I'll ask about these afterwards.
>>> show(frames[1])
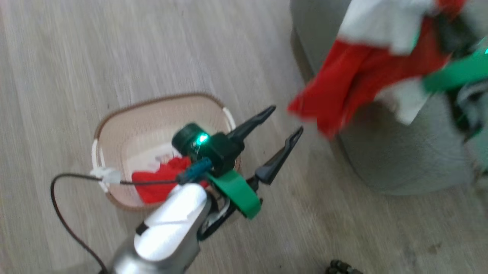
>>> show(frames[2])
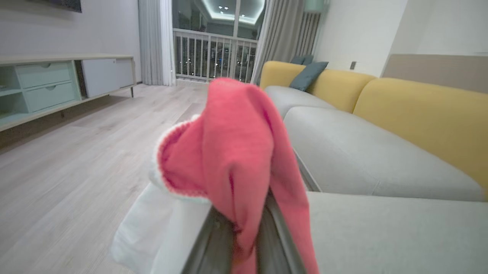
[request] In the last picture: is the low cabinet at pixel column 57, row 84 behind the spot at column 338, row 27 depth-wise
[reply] No
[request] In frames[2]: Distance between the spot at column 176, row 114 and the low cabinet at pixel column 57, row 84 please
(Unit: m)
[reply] 1.03
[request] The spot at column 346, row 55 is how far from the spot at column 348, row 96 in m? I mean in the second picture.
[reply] 1.14
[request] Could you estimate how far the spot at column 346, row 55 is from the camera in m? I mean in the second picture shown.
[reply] 2.53
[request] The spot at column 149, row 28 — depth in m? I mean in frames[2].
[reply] 3.20
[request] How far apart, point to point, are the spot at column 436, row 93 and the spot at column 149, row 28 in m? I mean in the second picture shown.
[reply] 3.81
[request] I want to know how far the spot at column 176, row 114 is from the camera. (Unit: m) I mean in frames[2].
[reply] 2.16
